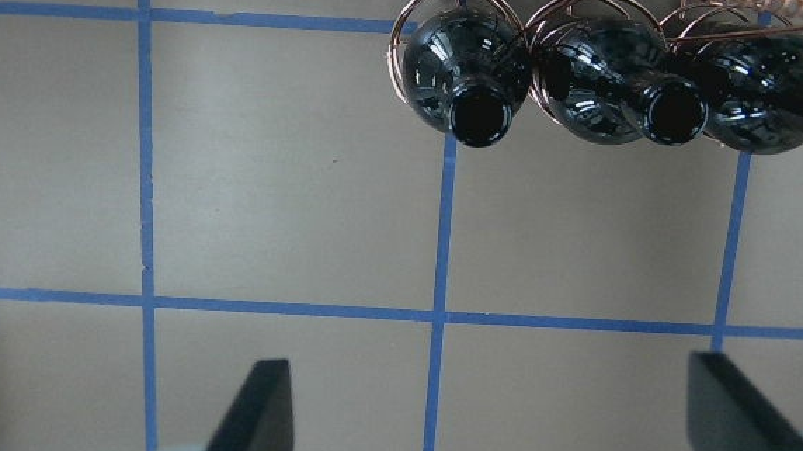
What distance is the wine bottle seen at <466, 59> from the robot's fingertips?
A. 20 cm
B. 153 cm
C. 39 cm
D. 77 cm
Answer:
A
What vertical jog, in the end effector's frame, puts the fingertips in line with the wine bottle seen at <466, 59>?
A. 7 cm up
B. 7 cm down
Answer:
A
